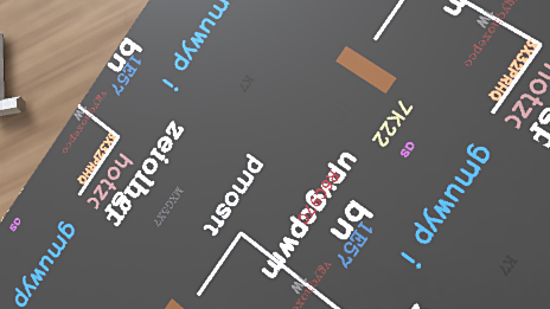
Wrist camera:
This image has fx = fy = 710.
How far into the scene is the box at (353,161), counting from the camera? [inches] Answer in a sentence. In this image, the depth of the box at (353,161) is roughly 6.9 inches.
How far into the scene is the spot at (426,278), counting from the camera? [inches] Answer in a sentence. In this image, the depth of the spot at (426,278) is roughly 6.5 inches.
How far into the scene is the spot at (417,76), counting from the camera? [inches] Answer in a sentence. In this image, the depth of the spot at (417,76) is roughly 6.8 inches.
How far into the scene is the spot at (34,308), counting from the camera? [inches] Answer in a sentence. In this image, the depth of the spot at (34,308) is roughly 7.7 inches.
